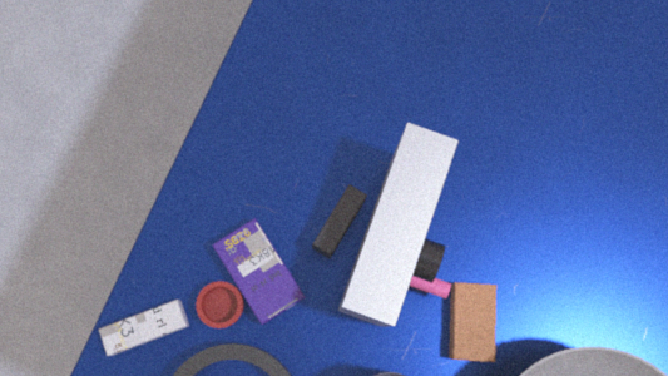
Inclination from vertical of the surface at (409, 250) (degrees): 90
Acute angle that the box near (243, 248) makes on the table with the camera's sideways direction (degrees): 57
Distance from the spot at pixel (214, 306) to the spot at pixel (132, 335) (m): 0.061
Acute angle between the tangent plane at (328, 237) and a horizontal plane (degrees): 0
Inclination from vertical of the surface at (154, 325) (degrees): 90
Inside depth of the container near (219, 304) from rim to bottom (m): 0.014
